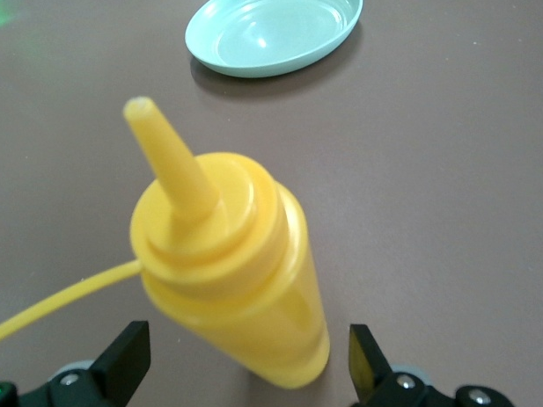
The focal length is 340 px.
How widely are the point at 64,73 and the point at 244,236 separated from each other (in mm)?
501

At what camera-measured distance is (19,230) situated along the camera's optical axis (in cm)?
30.7

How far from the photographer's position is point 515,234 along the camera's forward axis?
8.28 inches

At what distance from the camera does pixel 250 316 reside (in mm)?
80

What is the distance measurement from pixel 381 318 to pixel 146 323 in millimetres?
132

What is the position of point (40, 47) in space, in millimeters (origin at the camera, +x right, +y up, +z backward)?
(-350, 238, -519)

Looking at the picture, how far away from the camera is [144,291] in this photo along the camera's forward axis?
9.64 inches

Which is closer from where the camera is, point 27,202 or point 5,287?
point 5,287

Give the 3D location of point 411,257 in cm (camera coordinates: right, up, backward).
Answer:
(9.0, -3.4, -21.6)

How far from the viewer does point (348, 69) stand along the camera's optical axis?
0.334 m

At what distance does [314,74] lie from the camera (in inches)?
13.45

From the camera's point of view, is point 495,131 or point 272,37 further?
point 272,37

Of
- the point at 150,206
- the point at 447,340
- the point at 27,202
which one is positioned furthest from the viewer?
the point at 27,202

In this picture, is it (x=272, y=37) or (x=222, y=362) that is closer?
(x=222, y=362)

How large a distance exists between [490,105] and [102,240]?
0.336 m

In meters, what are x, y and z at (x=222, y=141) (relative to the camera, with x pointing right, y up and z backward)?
(-0.045, 0.057, -0.315)

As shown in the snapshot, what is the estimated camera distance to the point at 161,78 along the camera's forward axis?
0.398 m

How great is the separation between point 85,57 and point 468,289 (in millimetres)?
526

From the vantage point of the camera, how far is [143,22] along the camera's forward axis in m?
0.493

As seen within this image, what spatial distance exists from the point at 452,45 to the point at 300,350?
32.9 cm

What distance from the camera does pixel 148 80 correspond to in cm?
40.1

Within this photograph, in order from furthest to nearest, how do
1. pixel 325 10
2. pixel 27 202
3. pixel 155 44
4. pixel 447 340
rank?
pixel 155 44, pixel 325 10, pixel 27 202, pixel 447 340

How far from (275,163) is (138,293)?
0.478 feet
